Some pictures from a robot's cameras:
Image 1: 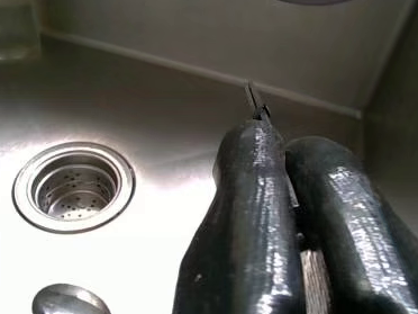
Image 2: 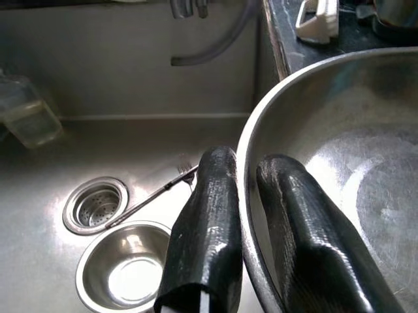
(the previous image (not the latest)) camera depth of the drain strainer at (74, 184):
42.7 centimetres.
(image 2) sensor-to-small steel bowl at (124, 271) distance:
34.5 centimetres.
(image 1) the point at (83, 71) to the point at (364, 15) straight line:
31.2 centimetres.
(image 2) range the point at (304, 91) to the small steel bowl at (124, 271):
32.6 centimetres.
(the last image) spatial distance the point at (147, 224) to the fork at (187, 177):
10.7 centimetres.
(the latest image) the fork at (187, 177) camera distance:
43.1 centimetres.
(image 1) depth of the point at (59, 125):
46.1 centimetres.
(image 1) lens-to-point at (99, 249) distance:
37.3 centimetres.
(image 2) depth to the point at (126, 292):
32.9 centimetres.
